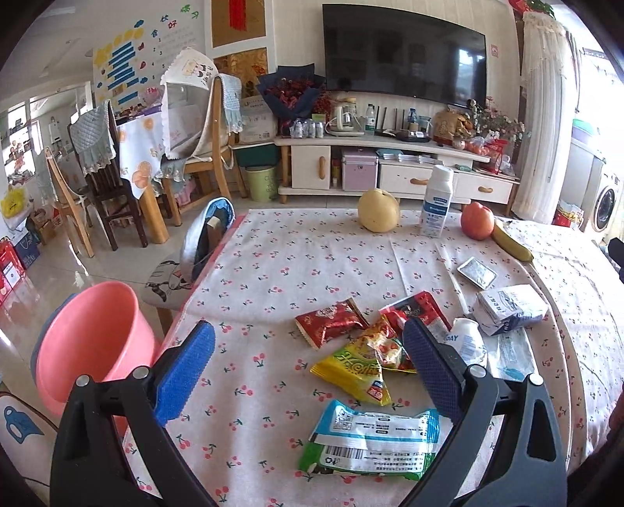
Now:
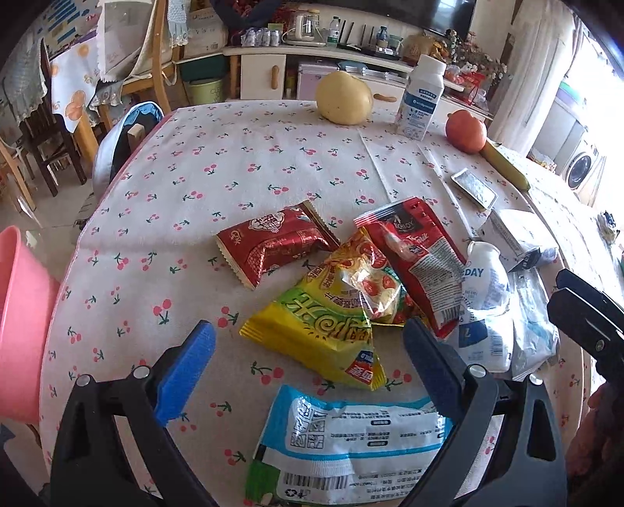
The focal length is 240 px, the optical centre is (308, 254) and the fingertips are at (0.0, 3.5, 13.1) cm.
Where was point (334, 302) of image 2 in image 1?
[362, 356]
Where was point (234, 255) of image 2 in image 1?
[307, 331]
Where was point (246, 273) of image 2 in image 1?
[314, 341]
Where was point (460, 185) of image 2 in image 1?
[464, 274]
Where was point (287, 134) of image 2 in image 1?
[337, 244]
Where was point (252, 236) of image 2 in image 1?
[318, 320]
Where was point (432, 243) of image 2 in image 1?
[430, 322]
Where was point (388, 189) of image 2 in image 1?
[406, 285]
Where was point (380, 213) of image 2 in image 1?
[397, 304]
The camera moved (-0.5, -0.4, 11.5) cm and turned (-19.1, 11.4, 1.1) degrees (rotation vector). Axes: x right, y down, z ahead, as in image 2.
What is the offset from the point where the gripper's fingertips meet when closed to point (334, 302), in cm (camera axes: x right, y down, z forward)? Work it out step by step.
Match in image 1: (362, 356)
Lens distortion: too large to triangulate
Estimated depth: about 12.4 cm
Right of the camera = (x - centre x) * depth / focal length = (334 - 308) * 12.4 / 240 = 1.3 cm
Down from the camera = (y - centre y) * depth / focal length = (302 - 254) * 12.4 / 240 = 2.5 cm
Offset = (right, down, depth) - fingertips = (1.3, 2.5, 12.4) - (0.0, 3.5, 13.1) = (1.3, -1.0, -0.7) cm
Between the fingers? maybe
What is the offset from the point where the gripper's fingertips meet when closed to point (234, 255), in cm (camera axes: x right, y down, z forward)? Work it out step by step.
Match in image 1: (307, 331)
Lens distortion: too large to triangulate
Estimated depth: about 15.0 cm
Right of the camera: about -4.8 cm
Down from the camera: about 0.0 cm
Offset = (right, down, depth) - fingertips = (-4.8, 0.0, 15.0) - (0.0, 3.5, 13.1) = (-4.8, -3.5, 1.9) cm
Between the fingers? no
